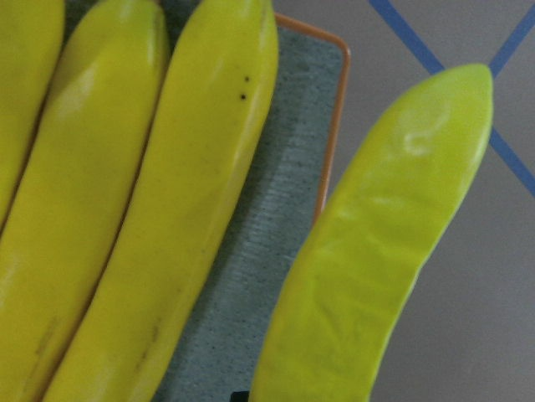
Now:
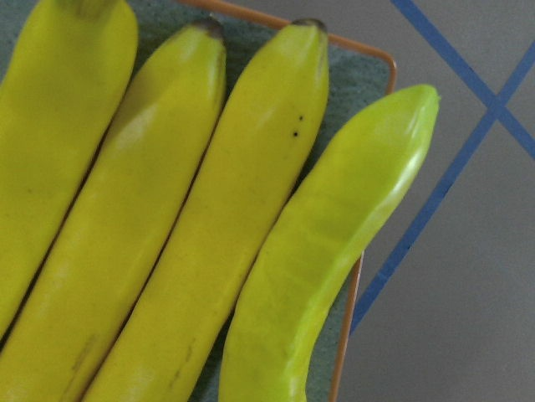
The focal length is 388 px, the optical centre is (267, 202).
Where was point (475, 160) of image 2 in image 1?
hidden
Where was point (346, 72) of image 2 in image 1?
[298, 56]
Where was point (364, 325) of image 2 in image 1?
hidden
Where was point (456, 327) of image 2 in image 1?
[418, 329]
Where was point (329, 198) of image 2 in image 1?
moved
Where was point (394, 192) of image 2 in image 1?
moved
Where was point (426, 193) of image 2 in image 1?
hidden
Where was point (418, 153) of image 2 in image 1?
moved
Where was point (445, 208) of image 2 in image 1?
hidden
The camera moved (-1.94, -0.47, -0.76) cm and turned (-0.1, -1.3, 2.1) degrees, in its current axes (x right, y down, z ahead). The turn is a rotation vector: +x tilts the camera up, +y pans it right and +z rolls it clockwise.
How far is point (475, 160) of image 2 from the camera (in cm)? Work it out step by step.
Same point in image 1: hidden, so can't triangulate
Estimated depth ≈ 26.5 cm
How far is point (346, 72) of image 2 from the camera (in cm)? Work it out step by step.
Same point in image 1: (298, 56)
Lens distortion: small
Corrected for the turn = (298, 56) rotated by (0.1, 1.3, -2.1) degrees = (301, 54)
Shift in x = 301 - 346 = -45 px
Pixels from centre = 301 - 267 = 34 px
Depth = (focal length × move right - pixels from centre × move ahead) / shift = (388 × (-1.94) - 34 × (-0.76)) / (-45) = (-752.72 - (-25.84)) / (-45) = -726.88 / (-45) = 16.2 cm
